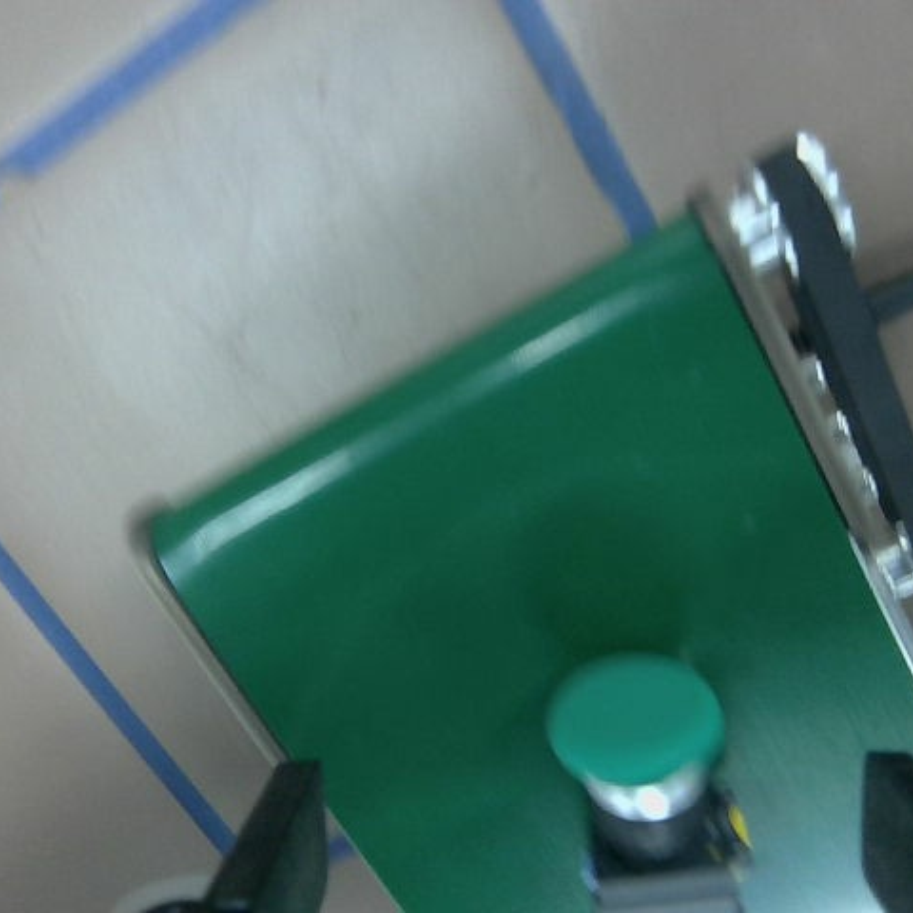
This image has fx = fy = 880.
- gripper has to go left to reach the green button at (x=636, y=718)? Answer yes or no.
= no
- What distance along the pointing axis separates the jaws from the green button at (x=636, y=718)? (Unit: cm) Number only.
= 5.2
